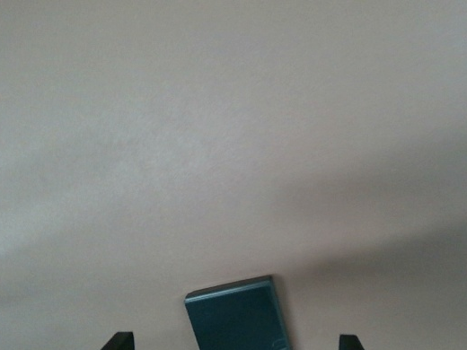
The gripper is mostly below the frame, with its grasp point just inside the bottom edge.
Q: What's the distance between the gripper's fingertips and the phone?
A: 0.113 meters
